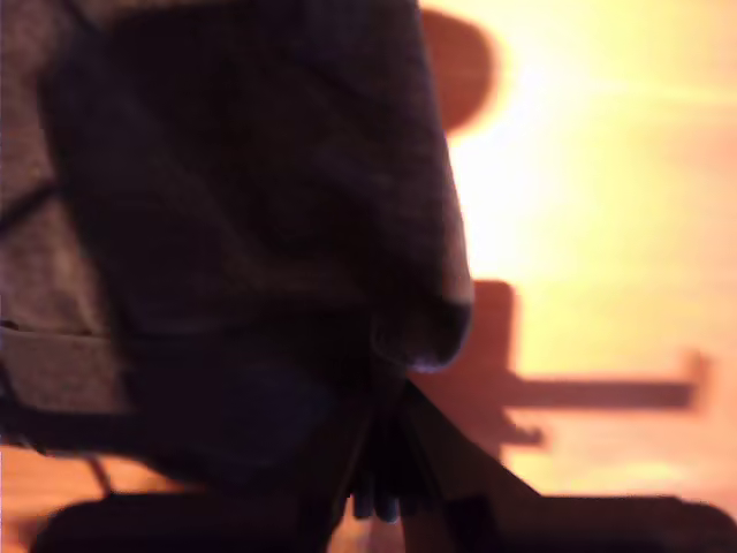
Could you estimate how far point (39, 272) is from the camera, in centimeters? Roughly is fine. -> The camera is 13 cm from point (39, 272).
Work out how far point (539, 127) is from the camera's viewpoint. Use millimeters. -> Estimated at 124 mm.
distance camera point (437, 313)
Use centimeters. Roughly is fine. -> 13 cm, roughly.
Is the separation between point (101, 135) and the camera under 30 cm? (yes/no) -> yes
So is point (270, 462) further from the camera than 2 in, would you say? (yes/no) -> yes
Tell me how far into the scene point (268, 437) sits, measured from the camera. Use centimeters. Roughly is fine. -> Estimated at 14 cm.
